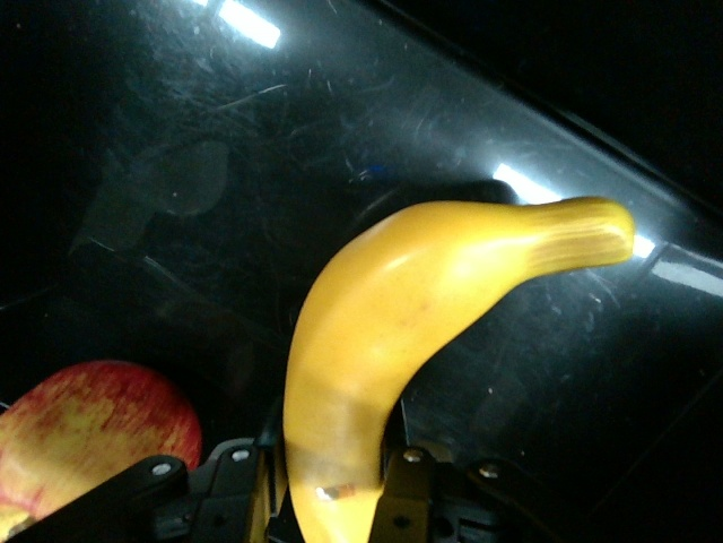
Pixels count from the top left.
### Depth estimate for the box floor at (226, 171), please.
158 mm.

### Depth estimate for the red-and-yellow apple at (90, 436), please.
133 mm.

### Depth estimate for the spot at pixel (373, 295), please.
114 mm.

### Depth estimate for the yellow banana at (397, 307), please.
113 mm.

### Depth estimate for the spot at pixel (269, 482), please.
123 mm.

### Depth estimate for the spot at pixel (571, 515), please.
96 mm.

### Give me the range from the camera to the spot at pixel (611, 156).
149 mm.

